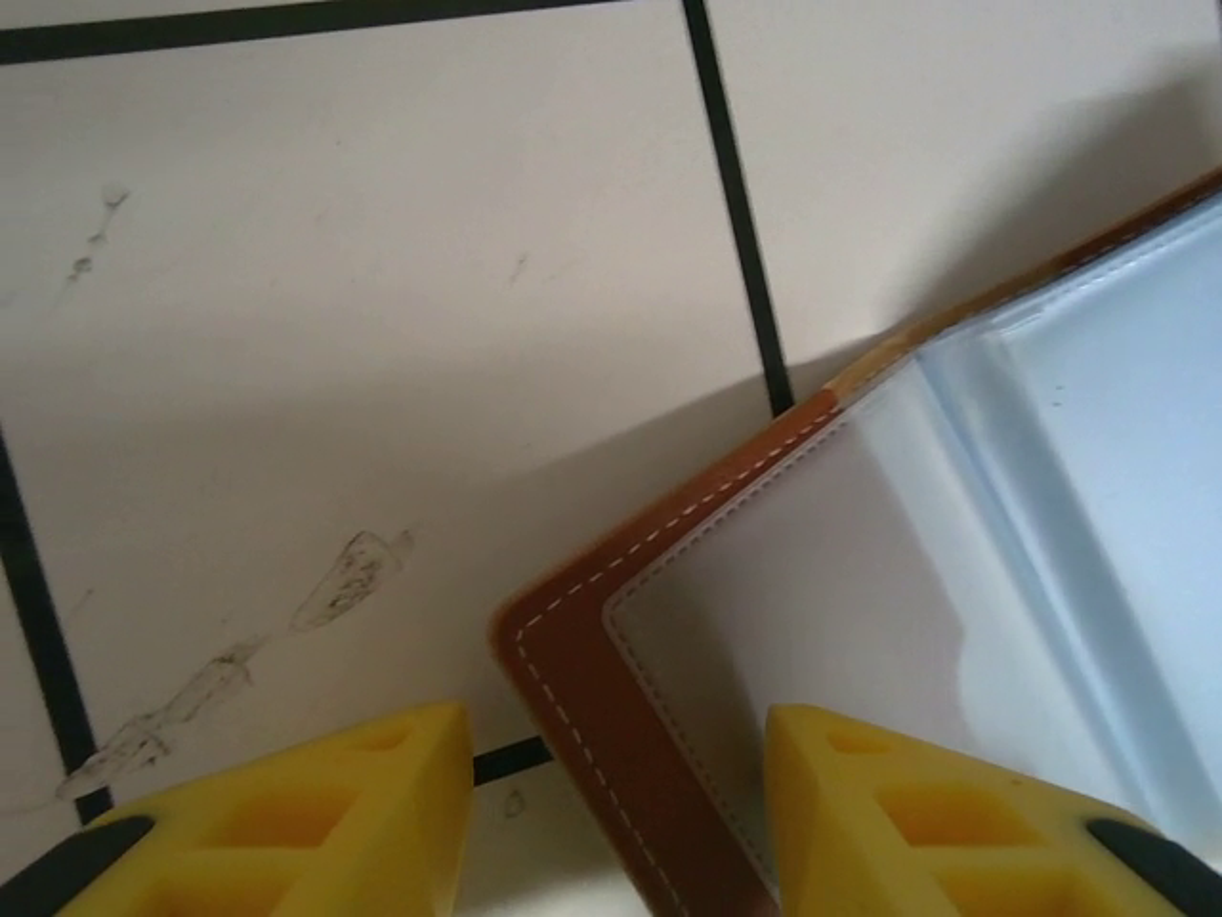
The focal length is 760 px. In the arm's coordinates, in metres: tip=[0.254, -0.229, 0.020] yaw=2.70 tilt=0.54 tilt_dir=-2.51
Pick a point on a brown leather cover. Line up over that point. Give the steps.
Brown leather cover: pixel (690, 868)
Where the gripper would land: (600, 716)
Gap right in the picture ≈ 0.013 m
Gap up in the picture ≈ -0.023 m
Picture right, in the arm's axes = (cos(yaw), sin(yaw)) = (cos(2.70), sin(2.70)) = (-0.904, 0.427)
Picture up, in the arm's axes = (-sin(yaw), cos(yaw)) = (-0.427, -0.904)
Move = gap right × picture right + gap up × picture up = 0.013 × (-0.904, 0.427) + (-0.023) × (-0.427, -0.904) = (-0.002, 0.026) m
Target = tip + move = (0.254, -0.229) + (-0.002, 0.026) = (0.252, -0.203) m
Distance to move = √((-0.002)² + 0.026²) = 0.026 m
Lined up to begin with (within 0.02 m)? 0.026 ≥ 0.02, so no
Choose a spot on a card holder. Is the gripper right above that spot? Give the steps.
Card holder: pixel (957, 553)
Where the gripper would land: (600, 716)
Gap right in the picture ≈ 0.059 m
Gap up in the picture ≈ 0.020 m
Picture right, in the arm's axes = (cos(yaw), sin(yaw)) = (cos(2.70), sin(2.70)) = (-0.904, 0.427)
Picture up, in the arm's axes = (-sin(yaw), cos(yaw)) = (-0.427, -0.904)
Move = gap right × picture right + gap up × picture up = 0.059 × (-0.904, 0.427) + 0.020 × (-0.427, -0.904) = (-0.062, 0.007) m
Target = tip + move = (0.254, -0.229) + (-0.062, 0.007) = (0.192, -0.222) m
Distance to move = √((-0.062)² + 0.007²) = 0.062 m
Lined up (within 0.02 m)? 0.062 ≥ 0.02, so no
